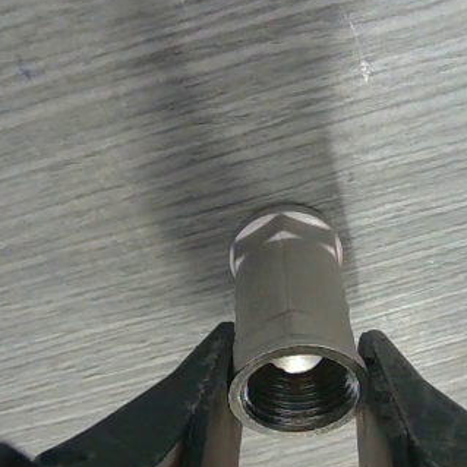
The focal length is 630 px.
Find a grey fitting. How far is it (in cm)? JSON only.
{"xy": [297, 382], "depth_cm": 12.9}
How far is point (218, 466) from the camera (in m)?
0.10
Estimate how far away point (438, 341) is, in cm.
17.3
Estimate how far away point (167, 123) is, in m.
0.12
